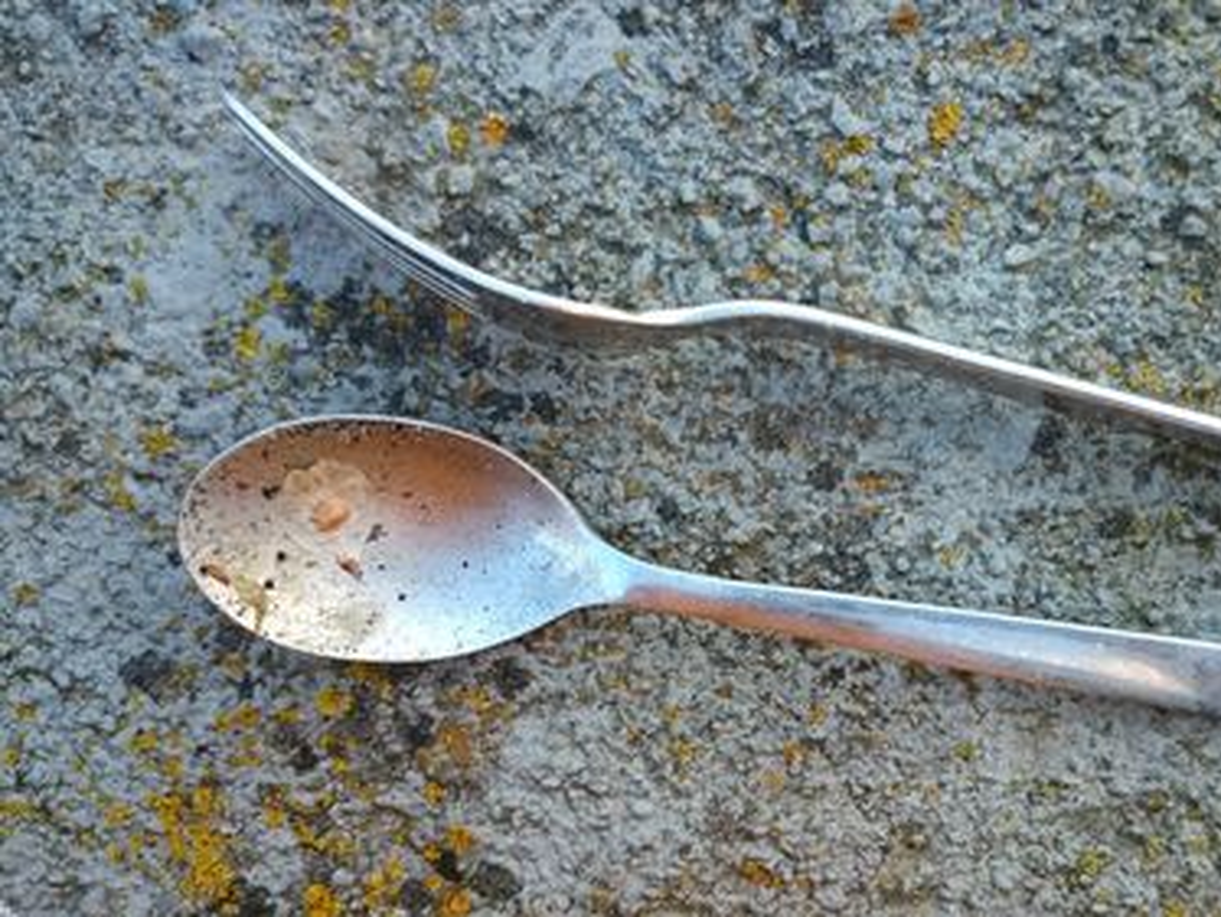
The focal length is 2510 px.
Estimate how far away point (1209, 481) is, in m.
0.36
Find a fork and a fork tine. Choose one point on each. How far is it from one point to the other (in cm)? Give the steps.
Fork: at (899, 347), depth ≈ 35.4 cm
Fork tine: at (357, 217), depth ≈ 35.1 cm
Offset in the image plane ≈ 7.8 cm
Depth offset = 35.4 − 35.1 = 0.3 cm
Distance = √(offset in the image plane² + depth offset²) = √(7.8² + 0.3²) = 7.8 cm
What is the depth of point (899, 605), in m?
0.36
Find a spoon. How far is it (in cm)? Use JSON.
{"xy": [530, 566], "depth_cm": 36.1}
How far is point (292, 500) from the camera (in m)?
0.36
